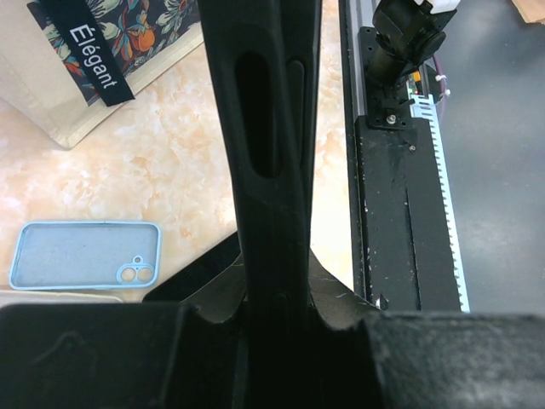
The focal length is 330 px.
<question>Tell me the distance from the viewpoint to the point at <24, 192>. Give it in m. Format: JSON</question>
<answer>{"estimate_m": 0.389}</answer>
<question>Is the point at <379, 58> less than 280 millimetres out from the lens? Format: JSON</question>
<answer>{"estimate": false}</answer>
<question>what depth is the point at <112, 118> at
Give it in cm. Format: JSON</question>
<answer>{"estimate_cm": 44.0}</answer>
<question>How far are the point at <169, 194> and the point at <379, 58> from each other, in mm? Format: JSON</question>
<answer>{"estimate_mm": 352}</answer>
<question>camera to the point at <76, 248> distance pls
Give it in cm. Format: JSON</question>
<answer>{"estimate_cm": 37.2}</answer>
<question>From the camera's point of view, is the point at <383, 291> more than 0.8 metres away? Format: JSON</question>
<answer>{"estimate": false}</answer>
